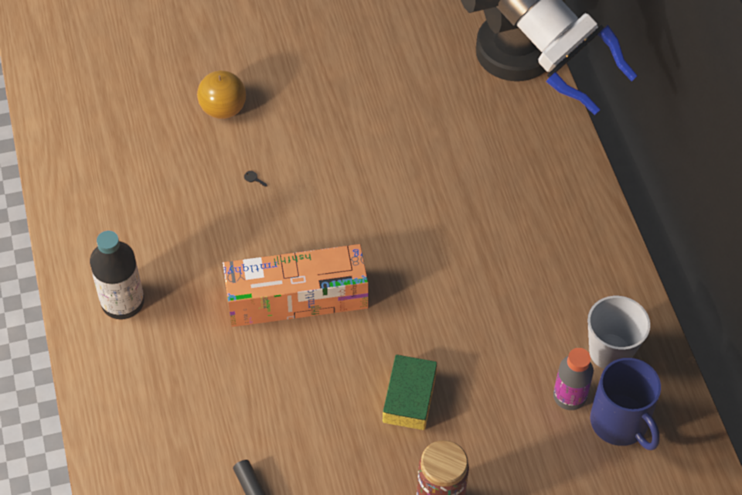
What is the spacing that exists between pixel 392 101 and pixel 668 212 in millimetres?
475

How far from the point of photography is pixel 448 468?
1.920 metres

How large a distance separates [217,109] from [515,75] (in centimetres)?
48.3

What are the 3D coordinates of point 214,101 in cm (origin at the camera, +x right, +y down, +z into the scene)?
(-24.4, -22.7, 235.0)

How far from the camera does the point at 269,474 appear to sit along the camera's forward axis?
2.060 metres

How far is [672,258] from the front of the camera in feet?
7.595

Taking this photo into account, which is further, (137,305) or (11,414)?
(11,414)

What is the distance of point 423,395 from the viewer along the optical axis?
2.089m

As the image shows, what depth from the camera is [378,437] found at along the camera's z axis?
2092mm

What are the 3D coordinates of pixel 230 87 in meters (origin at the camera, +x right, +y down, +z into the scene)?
(-0.219, -0.249, 2.352)

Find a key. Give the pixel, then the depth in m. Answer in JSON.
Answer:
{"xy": [253, 178], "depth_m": 2.334}

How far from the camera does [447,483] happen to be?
1.914m

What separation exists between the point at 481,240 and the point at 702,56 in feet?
1.464

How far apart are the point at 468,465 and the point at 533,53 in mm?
787

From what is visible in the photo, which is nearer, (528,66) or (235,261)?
(235,261)

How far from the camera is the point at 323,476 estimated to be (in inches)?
81.05

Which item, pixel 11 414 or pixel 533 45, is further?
pixel 11 414

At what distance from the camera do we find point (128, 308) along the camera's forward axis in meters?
2.176
